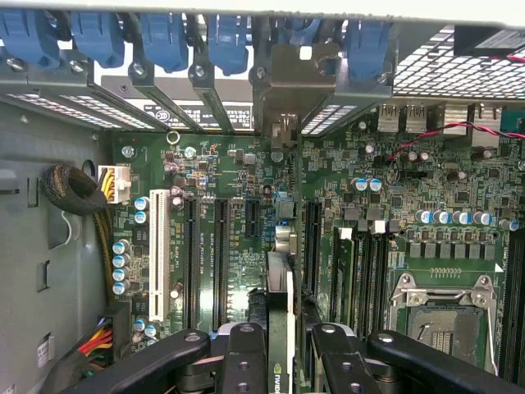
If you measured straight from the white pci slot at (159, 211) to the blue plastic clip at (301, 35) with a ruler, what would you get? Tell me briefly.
They're about 14.6 centimetres apart.
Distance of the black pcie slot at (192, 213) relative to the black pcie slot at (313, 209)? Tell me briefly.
Around 8.1 centimetres, point to point.
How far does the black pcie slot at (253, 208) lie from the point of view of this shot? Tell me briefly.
Estimated at 21.7 centimetres.
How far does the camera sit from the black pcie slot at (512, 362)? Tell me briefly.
That's 22.8 centimetres.
